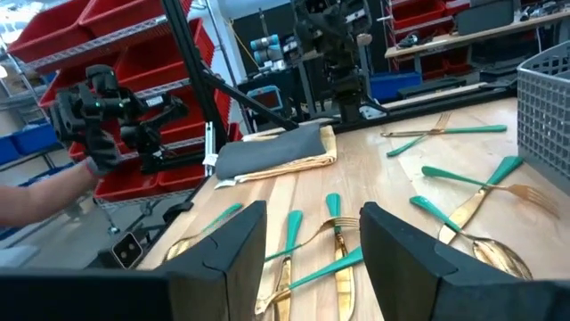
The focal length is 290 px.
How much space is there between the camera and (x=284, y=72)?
2.789 m

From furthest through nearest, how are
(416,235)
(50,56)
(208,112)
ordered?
(50,56)
(208,112)
(416,235)

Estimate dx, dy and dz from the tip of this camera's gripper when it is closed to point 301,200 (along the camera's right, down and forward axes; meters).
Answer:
(0.015, 0.047, 0.377)

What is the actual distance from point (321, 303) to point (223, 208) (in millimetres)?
298

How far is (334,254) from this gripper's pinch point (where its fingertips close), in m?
0.258

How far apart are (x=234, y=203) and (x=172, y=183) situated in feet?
3.831

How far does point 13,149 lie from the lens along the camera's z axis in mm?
2607

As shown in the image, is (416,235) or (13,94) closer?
(416,235)

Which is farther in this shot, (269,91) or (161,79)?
(269,91)

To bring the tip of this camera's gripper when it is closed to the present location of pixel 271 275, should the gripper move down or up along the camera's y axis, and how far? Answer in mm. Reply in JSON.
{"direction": "down", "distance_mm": 117}

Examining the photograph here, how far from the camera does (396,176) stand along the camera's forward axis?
47.5 centimetres

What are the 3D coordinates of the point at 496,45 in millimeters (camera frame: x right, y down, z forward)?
(2135, -1184, 2892)

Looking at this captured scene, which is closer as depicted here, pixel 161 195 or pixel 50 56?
pixel 50 56

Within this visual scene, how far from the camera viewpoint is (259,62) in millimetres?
2943

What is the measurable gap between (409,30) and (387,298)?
384.1 centimetres

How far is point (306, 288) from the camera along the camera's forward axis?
0.307 metres

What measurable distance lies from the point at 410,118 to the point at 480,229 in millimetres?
427

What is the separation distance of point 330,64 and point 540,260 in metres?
0.509

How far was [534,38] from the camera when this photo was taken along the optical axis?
2.700m

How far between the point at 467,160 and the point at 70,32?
4.540 feet

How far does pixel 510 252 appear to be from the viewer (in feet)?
0.908

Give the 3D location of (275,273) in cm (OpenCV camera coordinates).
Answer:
(-1.3, 13.3, 34.1)

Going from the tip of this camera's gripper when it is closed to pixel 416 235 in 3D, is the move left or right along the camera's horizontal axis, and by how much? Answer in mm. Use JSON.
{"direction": "right", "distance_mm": 25}

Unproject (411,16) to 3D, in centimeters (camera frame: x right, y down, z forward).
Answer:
(148.9, -172.2, 338.9)

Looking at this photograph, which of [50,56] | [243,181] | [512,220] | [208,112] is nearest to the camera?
[512,220]

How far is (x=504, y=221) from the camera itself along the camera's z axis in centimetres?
32.1

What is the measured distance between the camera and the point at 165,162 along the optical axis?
894 millimetres
